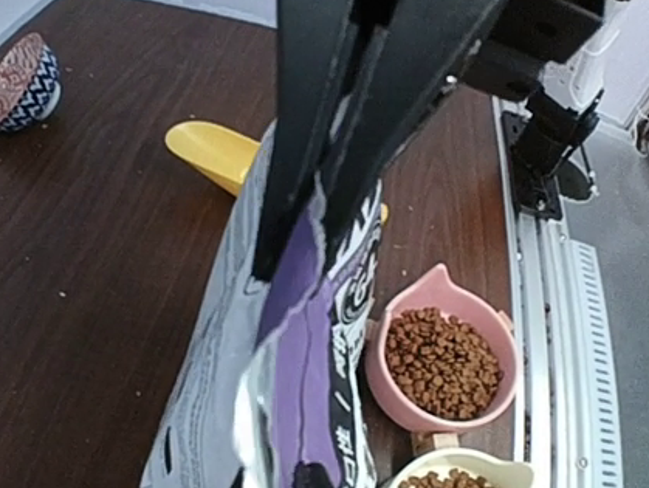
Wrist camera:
Which is the far one, the point at (515, 383) or the point at (109, 217)? Tell me briefly.
Answer: The farther one is the point at (109, 217).
Say which is nearer to the lens: the point at (20, 90) or the point at (508, 220). Tell me briefly.
Answer: The point at (20, 90) is closer to the camera.
In this picture, how far from the camera is the point at (406, 316)? Tell me briefly.
Answer: 17.4 inches or so.
closer one? the point at (634, 402) / the point at (525, 143)
Tell me briefly.
Answer: It looks like the point at (634, 402) is nearer.
What's the spatial distance between the point at (109, 217) and the point at (525, 143)? Tell me briefly.
Answer: Around 20.0 inches, point to point.
